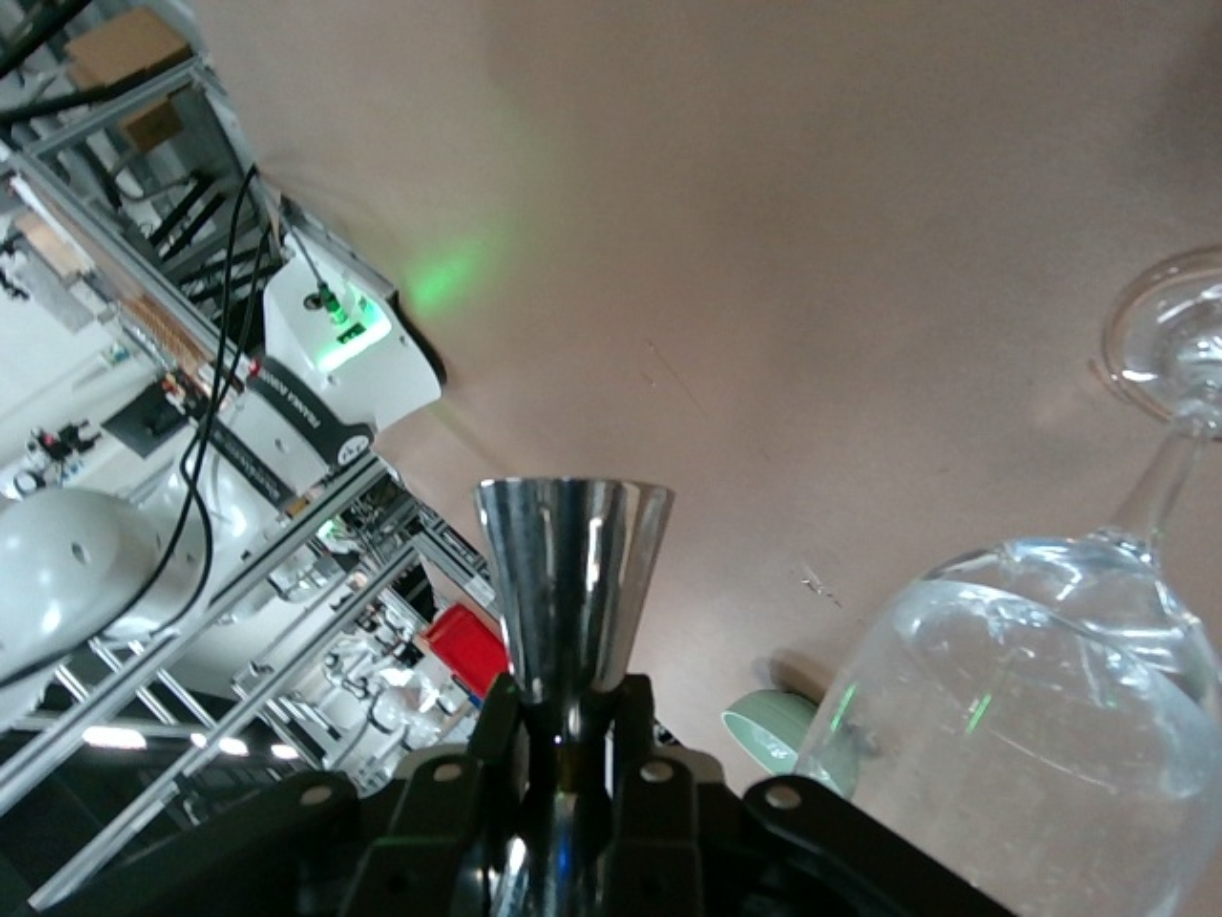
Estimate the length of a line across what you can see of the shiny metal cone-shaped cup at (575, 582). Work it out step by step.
Physical size ≈ 5.1 cm
Endpoints: (575, 480), (575, 742)
Size in pixels = 742 - 480 = 262 px
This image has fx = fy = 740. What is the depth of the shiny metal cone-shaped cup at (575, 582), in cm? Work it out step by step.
Distance = focal length · physical size / size in pixels = 740 · 5.1 / 262 = 14.4 cm
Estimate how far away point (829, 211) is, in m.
0.28
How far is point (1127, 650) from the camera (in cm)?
16.2
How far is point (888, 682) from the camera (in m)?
0.18
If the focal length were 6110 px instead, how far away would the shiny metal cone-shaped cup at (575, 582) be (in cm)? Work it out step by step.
Distance = focal length · physical size / size in pixels = 6110 · 5.1 / 262 = 118.9 cm
